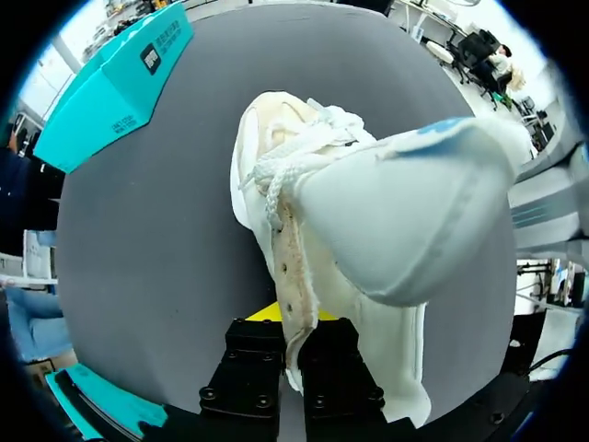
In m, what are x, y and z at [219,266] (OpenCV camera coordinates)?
(-0.073, 0.040, 0.180)

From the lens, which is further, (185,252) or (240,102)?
(240,102)

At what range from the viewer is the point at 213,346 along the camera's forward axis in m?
0.165

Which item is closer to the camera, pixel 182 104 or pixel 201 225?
pixel 201 225

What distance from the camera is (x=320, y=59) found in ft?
0.777

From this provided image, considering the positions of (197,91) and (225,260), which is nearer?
(225,260)

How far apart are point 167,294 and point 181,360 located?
0.083 metres

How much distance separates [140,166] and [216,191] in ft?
0.453

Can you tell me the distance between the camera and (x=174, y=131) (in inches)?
8.16

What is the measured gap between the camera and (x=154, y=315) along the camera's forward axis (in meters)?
0.167

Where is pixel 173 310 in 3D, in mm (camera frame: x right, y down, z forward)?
(-131, 93, 170)

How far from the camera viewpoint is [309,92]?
219mm

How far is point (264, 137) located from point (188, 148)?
0.142 meters

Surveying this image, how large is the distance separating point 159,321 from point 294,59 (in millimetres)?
424

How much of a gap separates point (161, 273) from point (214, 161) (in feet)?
0.461

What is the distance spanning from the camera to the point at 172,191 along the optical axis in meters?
0.192

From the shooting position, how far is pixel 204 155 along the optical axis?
20.0cm

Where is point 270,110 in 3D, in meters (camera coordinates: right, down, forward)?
(-0.017, -0.085, 0.125)

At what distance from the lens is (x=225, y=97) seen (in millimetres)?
217

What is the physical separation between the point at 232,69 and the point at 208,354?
1.310ft

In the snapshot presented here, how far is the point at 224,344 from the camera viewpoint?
0.166 metres
